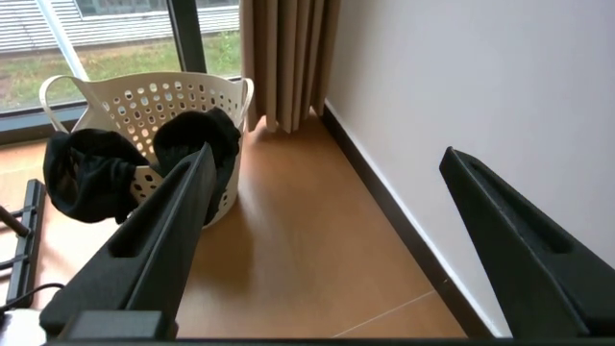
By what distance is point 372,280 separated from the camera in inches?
33.27

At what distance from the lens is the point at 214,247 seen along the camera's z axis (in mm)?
851

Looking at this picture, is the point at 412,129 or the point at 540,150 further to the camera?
the point at 412,129

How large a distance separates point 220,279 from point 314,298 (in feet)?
0.81

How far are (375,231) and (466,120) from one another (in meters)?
0.43

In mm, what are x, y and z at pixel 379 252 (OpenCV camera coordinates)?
(214, 227, 903)

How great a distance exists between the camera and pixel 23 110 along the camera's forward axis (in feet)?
3.57

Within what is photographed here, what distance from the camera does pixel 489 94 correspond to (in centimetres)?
59.5

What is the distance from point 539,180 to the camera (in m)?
0.55

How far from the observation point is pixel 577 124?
1.553 ft

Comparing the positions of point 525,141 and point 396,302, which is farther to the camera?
point 396,302

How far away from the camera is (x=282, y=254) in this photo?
2.816 feet

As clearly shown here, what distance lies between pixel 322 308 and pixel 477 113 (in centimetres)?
57.6

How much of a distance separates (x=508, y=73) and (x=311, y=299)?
2.152ft

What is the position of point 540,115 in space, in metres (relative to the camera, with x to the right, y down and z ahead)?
(0.399, -0.099, 0.520)

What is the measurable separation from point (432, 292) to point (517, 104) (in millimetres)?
529

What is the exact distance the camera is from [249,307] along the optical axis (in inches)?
29.85

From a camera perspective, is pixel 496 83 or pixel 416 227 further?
pixel 416 227

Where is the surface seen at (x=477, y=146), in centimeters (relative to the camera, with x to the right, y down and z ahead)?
(35.9, -5.8, 64.6)

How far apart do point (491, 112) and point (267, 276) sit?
0.64 meters

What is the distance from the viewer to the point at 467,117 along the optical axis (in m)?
0.65
